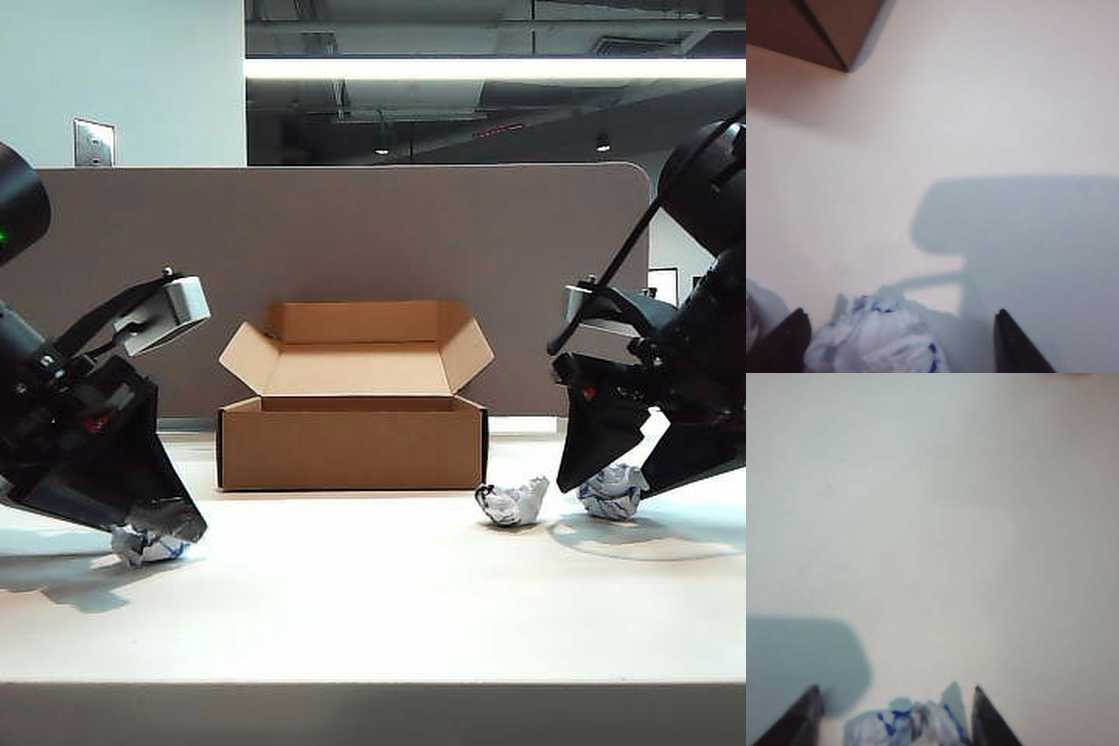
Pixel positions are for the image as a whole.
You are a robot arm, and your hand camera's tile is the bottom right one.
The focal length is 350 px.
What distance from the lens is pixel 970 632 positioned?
4.79 inches

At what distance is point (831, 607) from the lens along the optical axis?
4.46 inches

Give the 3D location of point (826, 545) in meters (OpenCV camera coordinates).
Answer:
(-0.036, -0.005, 0.119)

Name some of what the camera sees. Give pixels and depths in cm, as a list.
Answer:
- paper ball [907,727]: 10.7 cm

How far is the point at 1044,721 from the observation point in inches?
4.66

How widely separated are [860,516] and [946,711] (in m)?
0.07

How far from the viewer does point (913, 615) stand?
119mm

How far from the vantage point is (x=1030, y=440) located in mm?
153

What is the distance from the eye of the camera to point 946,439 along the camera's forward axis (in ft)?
0.47

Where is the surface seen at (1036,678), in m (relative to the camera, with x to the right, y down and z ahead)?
(0.036, 0.041, 0.122)

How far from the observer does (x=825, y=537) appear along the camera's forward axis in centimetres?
12.0

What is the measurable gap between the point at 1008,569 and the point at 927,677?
1.94 inches

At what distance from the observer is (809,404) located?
133mm

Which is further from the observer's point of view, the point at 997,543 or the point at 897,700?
the point at 997,543

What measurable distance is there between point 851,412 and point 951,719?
11.6 cm

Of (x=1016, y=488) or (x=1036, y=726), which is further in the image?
(x=1016, y=488)

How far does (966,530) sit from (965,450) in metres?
0.04

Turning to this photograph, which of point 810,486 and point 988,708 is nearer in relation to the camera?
point 988,708
